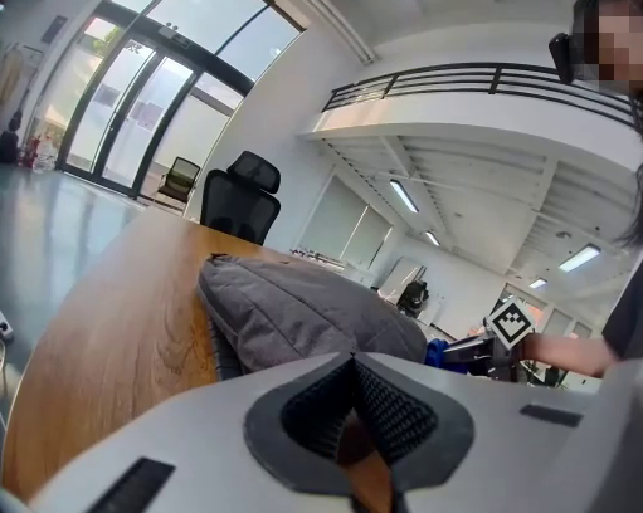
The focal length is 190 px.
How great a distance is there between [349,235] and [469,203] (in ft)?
9.843

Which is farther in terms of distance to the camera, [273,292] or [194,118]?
[194,118]

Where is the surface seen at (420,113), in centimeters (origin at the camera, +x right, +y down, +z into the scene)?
(98.3, -151.1, 153.7)

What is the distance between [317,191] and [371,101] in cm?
221.9

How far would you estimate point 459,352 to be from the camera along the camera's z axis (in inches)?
10.86

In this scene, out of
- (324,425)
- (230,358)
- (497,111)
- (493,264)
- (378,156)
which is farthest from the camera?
(493,264)

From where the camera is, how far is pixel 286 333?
0.186 meters

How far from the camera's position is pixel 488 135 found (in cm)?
109.4

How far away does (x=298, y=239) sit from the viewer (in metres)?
4.364

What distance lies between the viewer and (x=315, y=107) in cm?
326.6

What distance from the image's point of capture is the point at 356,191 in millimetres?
4479

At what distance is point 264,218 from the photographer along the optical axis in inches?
51.20

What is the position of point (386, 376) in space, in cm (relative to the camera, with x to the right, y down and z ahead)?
(2.8, 5.5, 7.4)

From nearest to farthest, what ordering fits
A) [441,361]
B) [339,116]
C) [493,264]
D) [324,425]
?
[324,425] < [441,361] < [339,116] < [493,264]

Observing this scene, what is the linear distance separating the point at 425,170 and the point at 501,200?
4.150ft

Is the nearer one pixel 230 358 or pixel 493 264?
pixel 230 358

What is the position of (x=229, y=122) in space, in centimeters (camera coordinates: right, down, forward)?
(-163.9, -227.6, 279.3)

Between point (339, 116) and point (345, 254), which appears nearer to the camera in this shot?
point (339, 116)

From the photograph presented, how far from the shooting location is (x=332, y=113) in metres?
2.755

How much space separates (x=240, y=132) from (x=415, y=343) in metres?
3.880

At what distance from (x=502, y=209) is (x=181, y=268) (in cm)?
355.9

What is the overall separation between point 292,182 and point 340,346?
13.071ft

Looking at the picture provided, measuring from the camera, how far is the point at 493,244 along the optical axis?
3.134m
